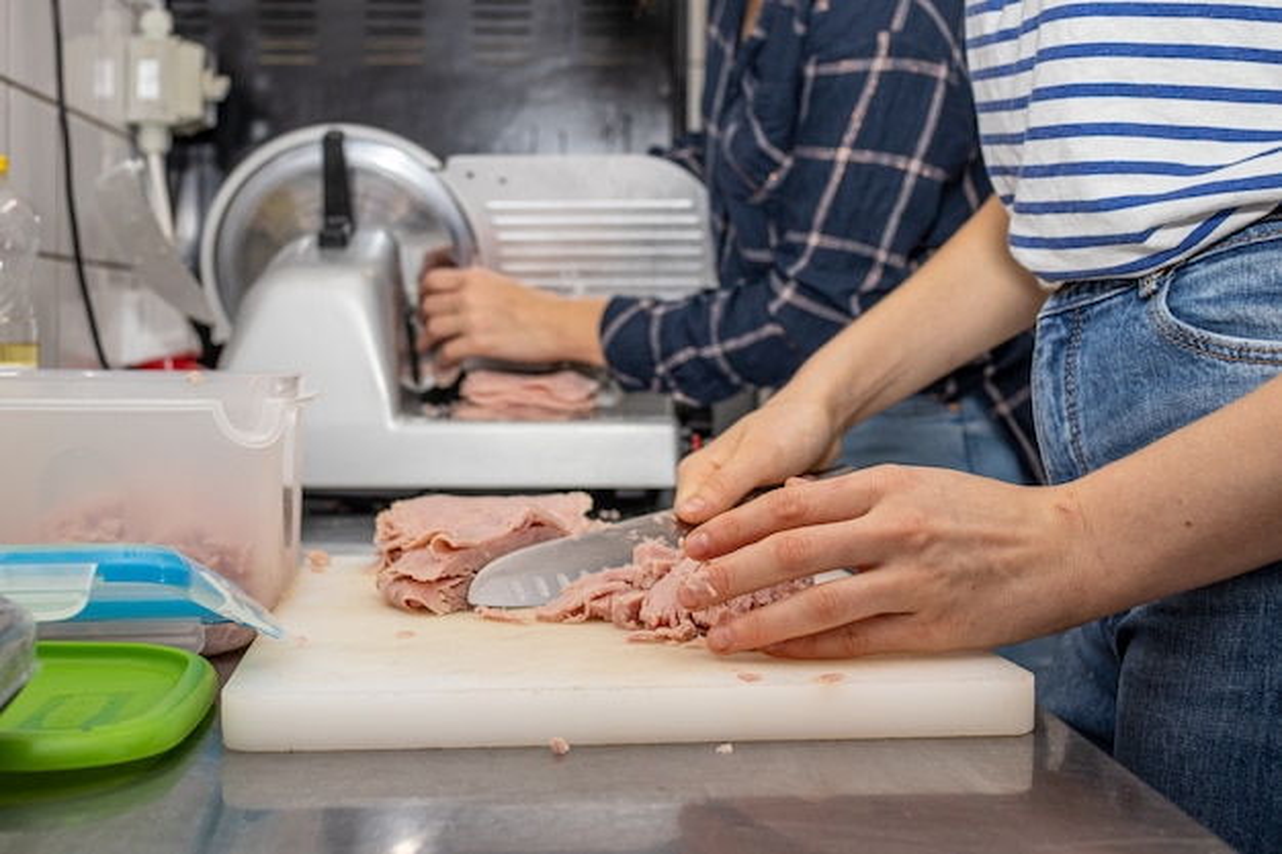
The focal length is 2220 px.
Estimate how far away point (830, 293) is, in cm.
180.9
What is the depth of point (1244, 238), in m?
1.199
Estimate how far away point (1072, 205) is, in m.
1.254
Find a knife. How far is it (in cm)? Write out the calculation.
Location: (578, 556)
Endpoints: (467, 596), (844, 465)
Size in pixels = √((844 - 467)² + (596 - 465)²) = 399 px
Physical size ≈ 23.2 cm
Distance from the camera = focal length × physical size / size in pixels = 2220 × 23.2 / 399 = 129.1 cm
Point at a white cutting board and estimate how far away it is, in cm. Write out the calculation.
Location: (572, 685)
Endpoints: (234, 672), (1033, 703)
Size in pixels = √((1033 - 234)² + (703 - 672)²) = 800 px
Physical size ≈ 39.3 cm
Distance from the camera = focal length × physical size / size in pixels = 2220 × 39.3 / 800 = 109.1 cm
